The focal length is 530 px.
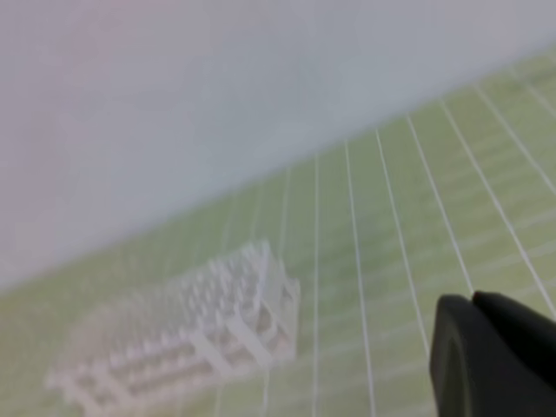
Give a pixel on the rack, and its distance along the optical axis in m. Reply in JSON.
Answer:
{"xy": [261, 326], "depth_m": 0.464}

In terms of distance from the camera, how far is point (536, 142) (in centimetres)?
54.3

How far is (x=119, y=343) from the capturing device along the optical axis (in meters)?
0.519

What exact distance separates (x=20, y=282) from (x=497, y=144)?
86.7cm

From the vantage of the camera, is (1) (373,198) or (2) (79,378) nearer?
(2) (79,378)

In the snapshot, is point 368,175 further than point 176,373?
Yes

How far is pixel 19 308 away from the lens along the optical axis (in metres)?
0.907

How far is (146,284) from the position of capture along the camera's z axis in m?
0.738

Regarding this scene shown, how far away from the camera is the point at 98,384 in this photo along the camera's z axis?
0.518 meters

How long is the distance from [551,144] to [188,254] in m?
0.464

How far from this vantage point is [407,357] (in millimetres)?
410

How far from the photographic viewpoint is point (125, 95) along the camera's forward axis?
0.796 m

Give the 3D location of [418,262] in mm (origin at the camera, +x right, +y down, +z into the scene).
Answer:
(138, 36, 489)

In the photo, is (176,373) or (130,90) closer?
(176,373)

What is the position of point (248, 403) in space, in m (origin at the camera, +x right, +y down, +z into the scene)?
(-0.017, 0.156, 0.458)

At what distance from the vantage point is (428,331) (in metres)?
0.420

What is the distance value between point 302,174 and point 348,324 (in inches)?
13.26

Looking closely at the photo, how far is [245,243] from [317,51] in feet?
0.950
